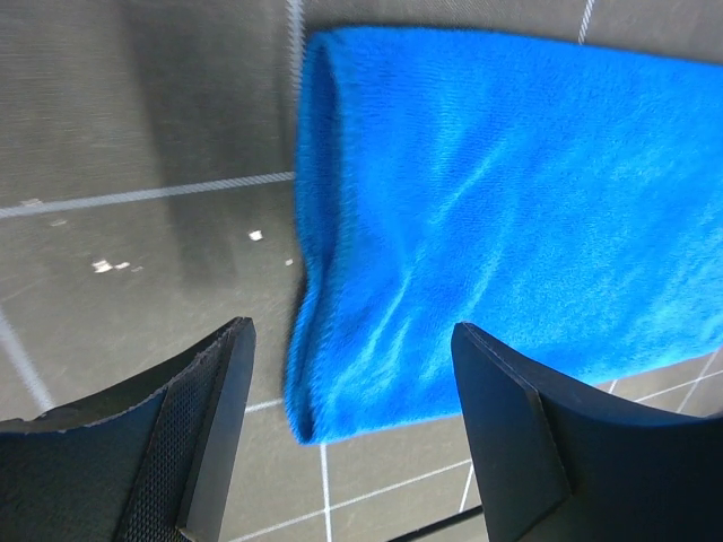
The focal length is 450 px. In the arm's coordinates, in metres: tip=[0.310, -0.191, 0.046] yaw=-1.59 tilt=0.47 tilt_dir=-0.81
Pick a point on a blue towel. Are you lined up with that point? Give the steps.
Blue towel: at (521, 186)
Spot straight below the gripper: (333, 294)
Offset right in the picture ~ 0.076 m
Offset up in the picture ~ 0.033 m
Picture right, in the arm's axes = (cos(yaw), sin(yaw)) = (cos(-1.59), sin(-1.59)) = (-0.019, -1.000)
Picture up, in the arm's axes = (-sin(yaw), cos(yaw)) = (1.000, -0.019)
Move = offset right * picture right + offset up * picture up = 0.076 * (-0.019, -1.000) + 0.033 * (1.000, -0.019) = (0.032, -0.077) m
Goal = tip + move = (0.310, -0.191) + (0.032, -0.077) = (0.342, -0.268) m
Length of the move = sqrt(0.032**2 + (-0.077)**2) = 0.083 m
Lined up (within 0.02 m)? 0.083 >= 0.02, so no
